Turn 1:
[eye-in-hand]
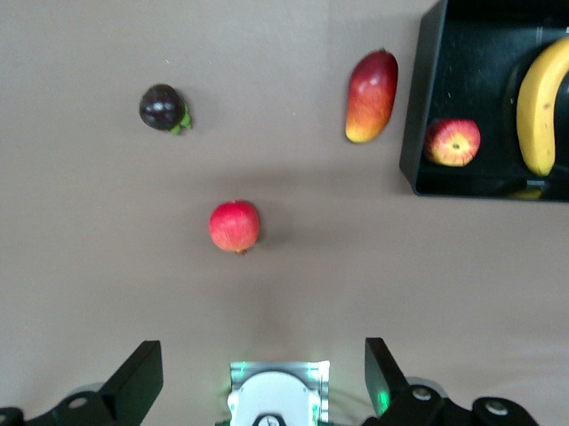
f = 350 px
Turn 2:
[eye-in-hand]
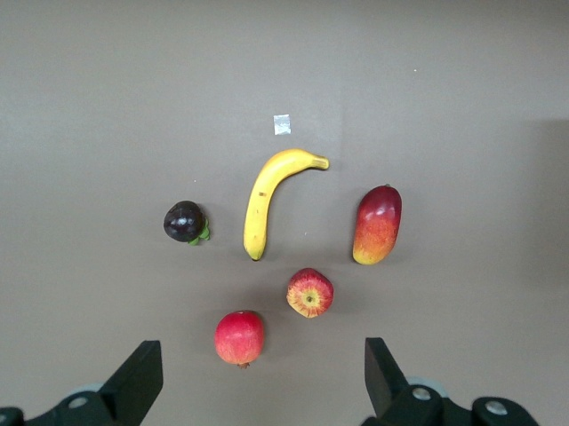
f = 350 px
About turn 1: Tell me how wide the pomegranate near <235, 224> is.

A gripper closing on the pomegranate near <235, 224> needs an opening of about 0.077 metres.

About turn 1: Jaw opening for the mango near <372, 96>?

The mango near <372, 96> is roughly 0.060 metres across.

